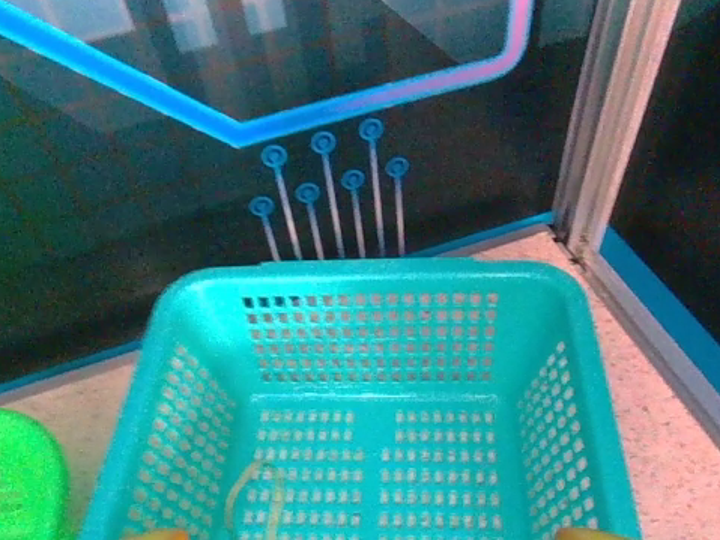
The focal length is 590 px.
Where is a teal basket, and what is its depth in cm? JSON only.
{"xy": [375, 276], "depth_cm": 36.9}
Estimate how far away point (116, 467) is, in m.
0.304
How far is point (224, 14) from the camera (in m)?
0.338
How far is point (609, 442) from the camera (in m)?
0.290
